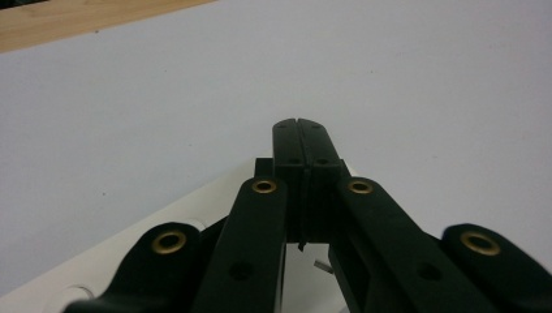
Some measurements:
the surface at (404, 78) z distance from camera (centimetres): 21.1
closer one (the surface at (354, 157), the surface at (138, 197)): surface at (138, 197)
sensor-to-surface at (133, 103) distance (centimetres): 18.1
range to the surface at (460, 181) (centimetres): 16.5
Euclidean distance the surface at (369, 99) to the surface at (138, 197) (centimetres): 15.7
